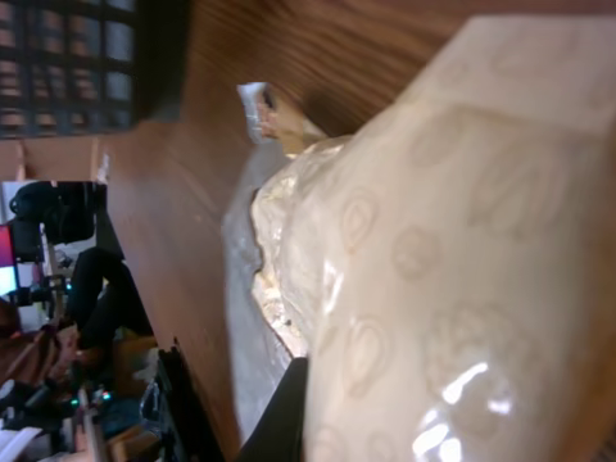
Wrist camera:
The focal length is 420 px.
Query: From this vantage point, how far off is the surface at <149, 21>?
A: 97 centimetres
B: 166 centimetres
C: 33 centimetres
D: 56 centimetres
Result: C
Query: Judging from the image, how far is the surface at <238, 99> from the surface at <63, 90>?
A: 27 centimetres
B: 15 centimetres
Result: B
Query: Compare the depth of the surface at <238, 99> and the surface at <63, 90>. Which is farther?
A: the surface at <238, 99>
B: the surface at <63, 90>
Result: B
Query: distance camera the surface at <247, 186>
A: 27 centimetres
B: 59 centimetres
Result: A
